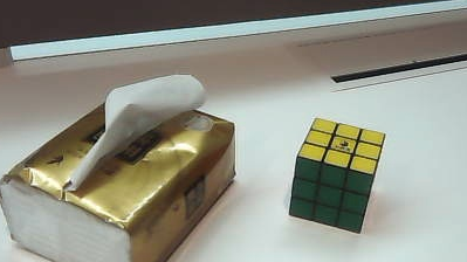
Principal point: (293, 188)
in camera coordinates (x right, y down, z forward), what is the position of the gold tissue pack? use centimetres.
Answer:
(-10.5, 2.5, 31.0)
